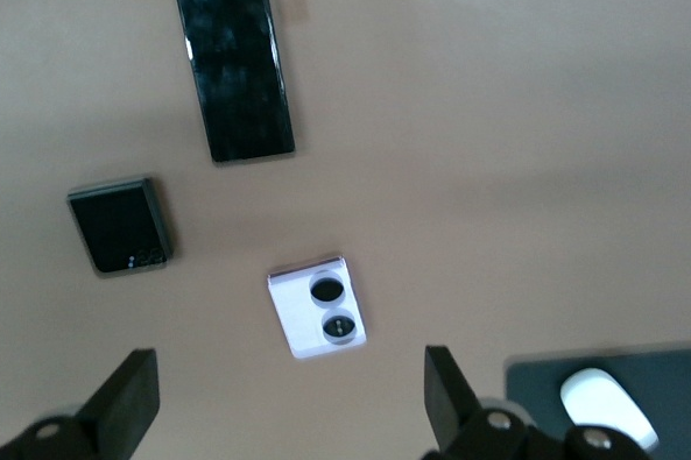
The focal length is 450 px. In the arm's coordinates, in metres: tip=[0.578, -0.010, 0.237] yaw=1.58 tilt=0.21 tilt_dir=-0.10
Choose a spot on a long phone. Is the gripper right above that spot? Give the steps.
Long phone: at (233, 59)
Where the gripper would land: (316, 172)
Gap right in the image ~ -0.066 m
Gap up in the image ~ 0.099 m
Image right, in the arm's axes = (cos(yaw), sin(yaw)) = (cos(1.58), sin(1.58)) = (-0.009, 1.000)
Image up, in the arm's axes = (-sin(yaw), cos(yaw)) = (-1.000, -0.009)
Move = gap right * image right + gap up * image up = -0.066 * (-0.009, 1.000) + 0.099 * (-1.000, -0.009) = (-0.098, -0.067) m
Target = tip + move = (0.578, -0.010) + (-0.098, -0.067) = (0.480, -0.077) m
Length of the move = sqrt((-0.098)**2 + (-0.067)**2) = 0.119 m
Lined up (within 0.02 m)? 0.119 >= 0.02, so no
